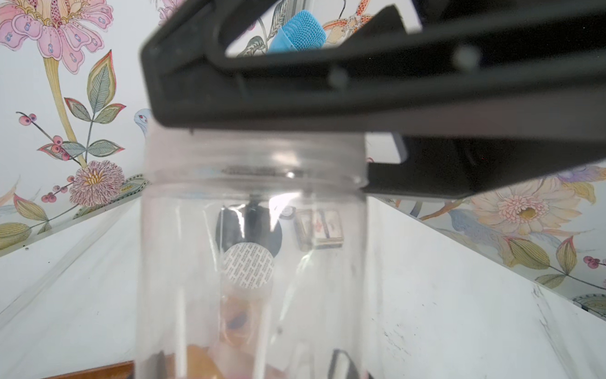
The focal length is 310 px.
- which one is more distant the spot at pixel (525, 217) or the spot at pixel (271, 222)
- The spot at pixel (525, 217).
- Let me know the depth of the spot at pixel (591, 260). Report lengths in cm.
- About 58.6 cm.
- How far off is the spot at pixel (591, 295) from whoever took this picture? Report lengths in cm.
- About 60.1 cm.
- In terms of depth, which comes first from the camera: the spot at pixel (463, 216) or the spot at pixel (392, 315)?
- The spot at pixel (392, 315).
- Let me check the distance from the spot at pixel (392, 315) to the spot at pixel (271, 222). Report lengths in cm.
- About 42.1 cm.
